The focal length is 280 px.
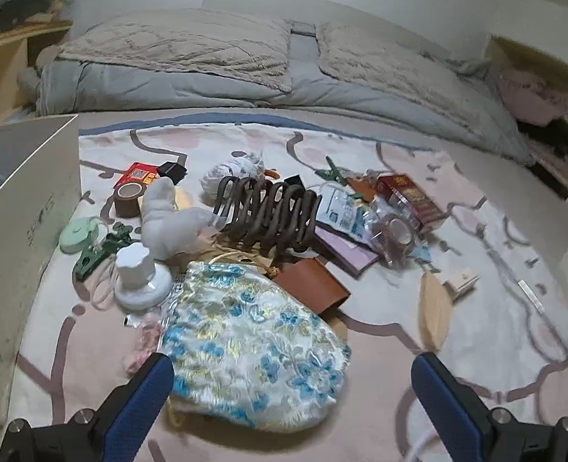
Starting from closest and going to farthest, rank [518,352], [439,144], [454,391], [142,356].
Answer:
[454,391] < [142,356] < [518,352] < [439,144]

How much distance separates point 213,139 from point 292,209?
0.257 metres

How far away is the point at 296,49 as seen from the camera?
0.842m

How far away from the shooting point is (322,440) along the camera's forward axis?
0.137 metres

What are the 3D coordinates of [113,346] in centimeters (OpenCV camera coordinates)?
(-12.3, 7.7, 16.3)

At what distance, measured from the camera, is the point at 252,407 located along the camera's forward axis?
0.121m

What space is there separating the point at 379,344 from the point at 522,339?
0.654 ft

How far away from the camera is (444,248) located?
12.65 inches

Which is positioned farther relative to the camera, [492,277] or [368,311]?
[492,277]

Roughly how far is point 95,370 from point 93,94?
0.705 meters

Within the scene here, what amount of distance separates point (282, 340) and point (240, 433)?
0.211 feet

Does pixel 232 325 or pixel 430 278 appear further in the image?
pixel 430 278

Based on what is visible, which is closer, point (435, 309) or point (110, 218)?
point (435, 309)

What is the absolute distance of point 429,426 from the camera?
0.147 metres

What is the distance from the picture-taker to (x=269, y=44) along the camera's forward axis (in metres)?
0.711

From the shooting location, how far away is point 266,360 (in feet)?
0.455

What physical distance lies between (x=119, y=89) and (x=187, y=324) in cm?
70.2

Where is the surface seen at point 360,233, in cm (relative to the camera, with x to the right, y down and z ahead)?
(8.0, 0.2, 28.8)

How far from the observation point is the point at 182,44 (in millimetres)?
625

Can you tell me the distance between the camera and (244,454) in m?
0.125

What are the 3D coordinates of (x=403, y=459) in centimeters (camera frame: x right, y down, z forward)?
(7.9, 14.5, 12.7)

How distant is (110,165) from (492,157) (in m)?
1.162

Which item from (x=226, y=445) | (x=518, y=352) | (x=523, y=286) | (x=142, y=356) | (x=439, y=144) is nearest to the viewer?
(x=226, y=445)
